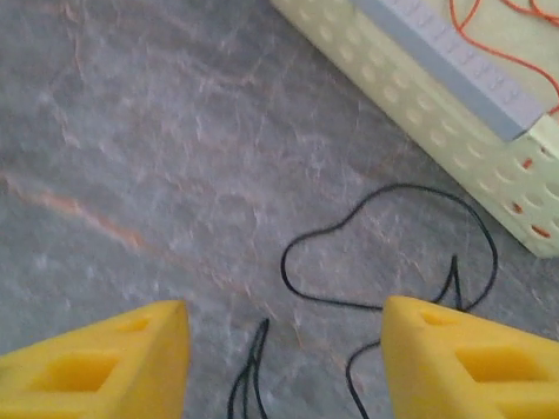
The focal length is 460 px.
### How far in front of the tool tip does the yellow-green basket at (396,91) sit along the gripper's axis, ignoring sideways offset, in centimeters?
13.2

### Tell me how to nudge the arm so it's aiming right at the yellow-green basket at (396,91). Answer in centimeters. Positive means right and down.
5.2, -0.3

